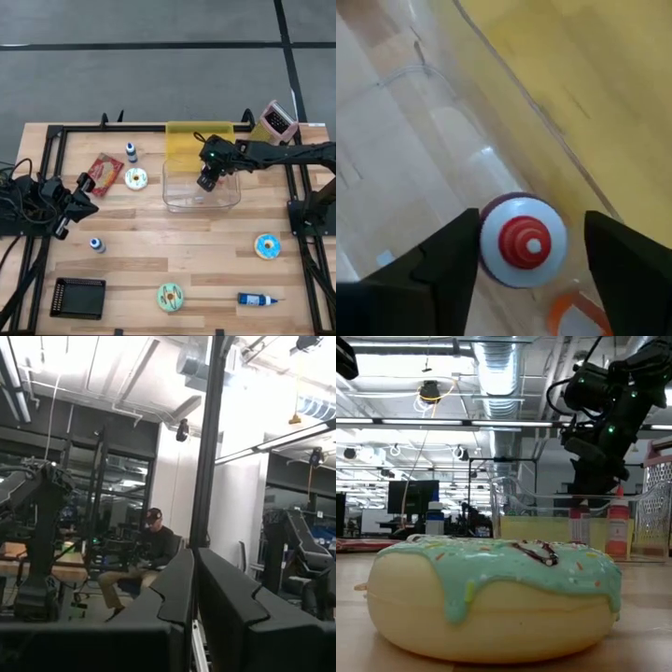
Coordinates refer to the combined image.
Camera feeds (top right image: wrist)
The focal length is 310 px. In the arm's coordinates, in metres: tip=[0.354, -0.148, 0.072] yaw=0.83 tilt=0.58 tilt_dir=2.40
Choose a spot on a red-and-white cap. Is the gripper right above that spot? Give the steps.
Red-and-white cap: at (523, 240)
Where the gripper would land: (534, 222)
Offset right in the image ≈ -0.005 m
Offset up in the image ≈ -0.006 m
Image right, in the arm's axes = (cos(yaw), sin(yaw)) = (cos(0.83), sin(0.83)) = (0.675, 0.738)
Image up, in the arm's axes = (-sin(yaw), cos(yaw)) = (-0.738, 0.675)
Move = offset right · image right + offset up · image up = -0.005 · (0.675, 0.738) + (-0.006) · (-0.738, 0.675) = (0.001, -0.008) m
Goal = tip + move = (0.354, -0.148) + (0.001, -0.008) = (0.355, -0.156) m
Distance to move = √(0.001² + (-0.008)²) = 0.008 m
Lined up (within 0.02 m)? 0.008 < 0.02, so yes
